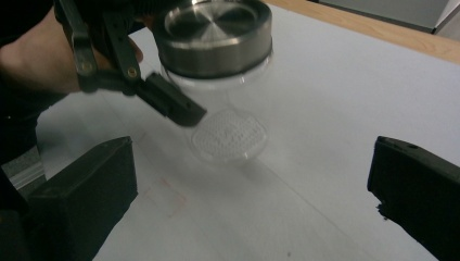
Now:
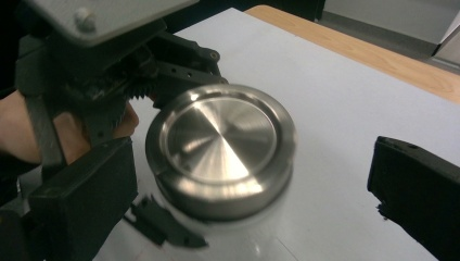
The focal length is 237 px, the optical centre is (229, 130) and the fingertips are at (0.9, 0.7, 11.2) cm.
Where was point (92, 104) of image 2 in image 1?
[109, 5]
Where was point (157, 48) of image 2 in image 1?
out of view
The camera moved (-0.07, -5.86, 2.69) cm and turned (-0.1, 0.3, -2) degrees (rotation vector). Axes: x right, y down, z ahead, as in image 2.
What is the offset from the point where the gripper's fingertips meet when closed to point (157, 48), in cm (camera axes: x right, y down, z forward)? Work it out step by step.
Same point in image 1: out of view, so can't triangulate
Depth by eye ≈ 16.0 cm
Right of the camera = (x - centre x) · depth / focal length = (157 - 229) · 16.0 / 237 = -4.9 cm
Down from the camera = (y - centre y) · depth / focal length = (48 - 130) · 16.0 / 237 = -5.5 cm
From the fingertips = (right, down, depth) - fingertips = (-4.9, -5.5, 16.0) - (0.9, 0.7, 11.2) = (-5.8, -6.2, 4.8) cm
Would the fingertips close on that exact spot? no
